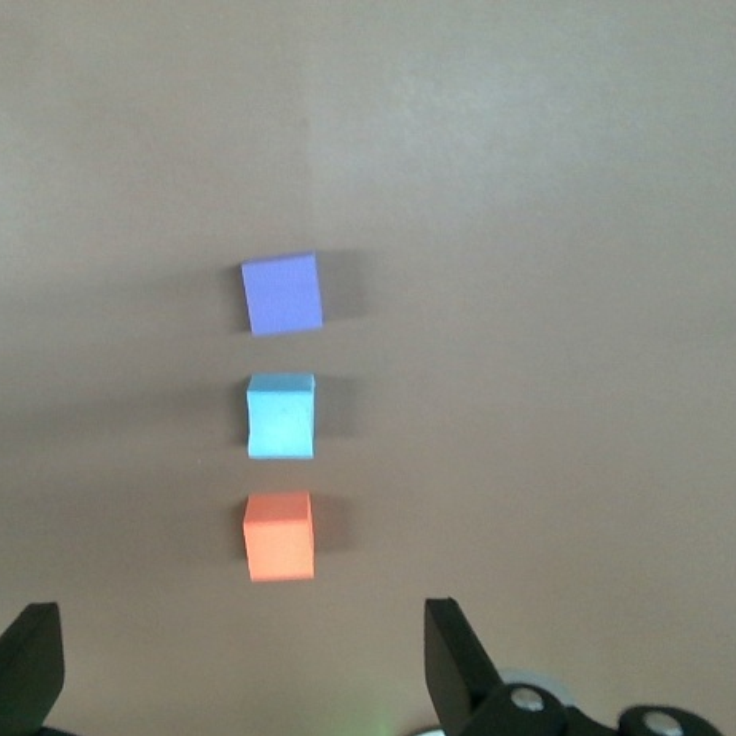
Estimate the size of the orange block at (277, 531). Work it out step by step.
True size ≈ 8.2 cm
Endpoints: (276, 495), (280, 579)
Size in pixels = √((280 − 276)² + (579 − 495)²) = 84 px
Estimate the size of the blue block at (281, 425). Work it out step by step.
True size ≈ 7.7 cm
Endpoints: (281, 375), (281, 458)
Size in pixels = 458 − 375 = 83 px
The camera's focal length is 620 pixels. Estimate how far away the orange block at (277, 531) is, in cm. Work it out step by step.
Depth = focal length × true size ÷ size in pixels = 620 × 8.2 ÷ 84 = 60.5 cm
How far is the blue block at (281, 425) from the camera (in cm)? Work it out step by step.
Depth = focal length × true size ÷ size in pixels = 620 × 7.7 ÷ 83 = 57.5 cm
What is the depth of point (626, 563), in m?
0.634
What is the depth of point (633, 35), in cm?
48.9
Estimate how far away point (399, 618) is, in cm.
67.6
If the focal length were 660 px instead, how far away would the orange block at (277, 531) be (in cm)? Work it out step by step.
Depth = focal length × true size ÷ size in pixels = 660 × 8.2 ÷ 84 = 64.4 cm
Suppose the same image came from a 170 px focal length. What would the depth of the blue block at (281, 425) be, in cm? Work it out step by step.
Depth = focal length × true size ÷ size in pixels = 170 × 7.7 ÷ 83 = 15.8 cm
